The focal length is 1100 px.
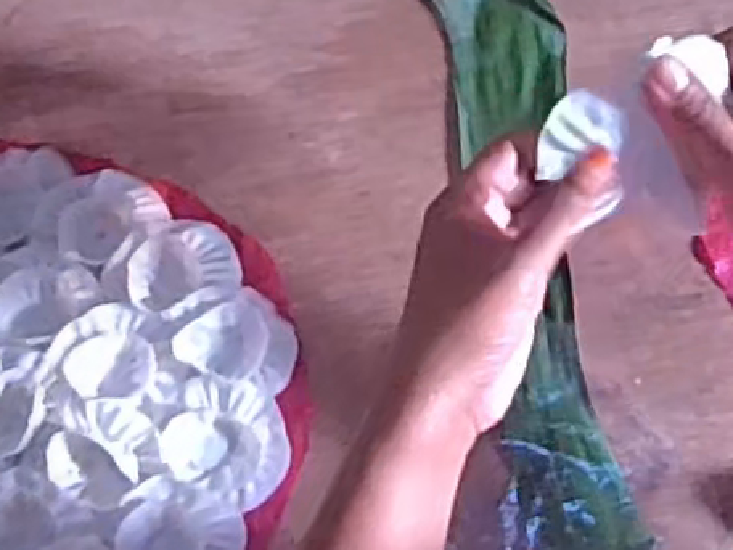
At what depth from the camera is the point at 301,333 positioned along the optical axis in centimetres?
63.4

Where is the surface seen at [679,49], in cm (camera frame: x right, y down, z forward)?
(12.8, -9.2, 43.5)

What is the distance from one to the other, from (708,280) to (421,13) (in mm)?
246

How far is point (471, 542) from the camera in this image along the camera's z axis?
0.571m

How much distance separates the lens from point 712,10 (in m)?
0.670

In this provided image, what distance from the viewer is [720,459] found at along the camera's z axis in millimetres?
576

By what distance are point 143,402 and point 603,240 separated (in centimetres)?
26.7

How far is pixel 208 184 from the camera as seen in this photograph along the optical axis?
66.3 cm

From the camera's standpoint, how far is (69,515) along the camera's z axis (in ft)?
1.923

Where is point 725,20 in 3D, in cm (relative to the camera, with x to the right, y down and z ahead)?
(22.6, -16.1, 66.7)

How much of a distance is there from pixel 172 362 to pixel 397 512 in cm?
23.4

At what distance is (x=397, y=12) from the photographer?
70.0cm

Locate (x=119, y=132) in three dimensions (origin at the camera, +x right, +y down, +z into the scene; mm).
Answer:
(-140, -83, 671)

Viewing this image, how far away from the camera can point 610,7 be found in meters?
0.678

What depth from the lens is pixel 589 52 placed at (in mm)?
670
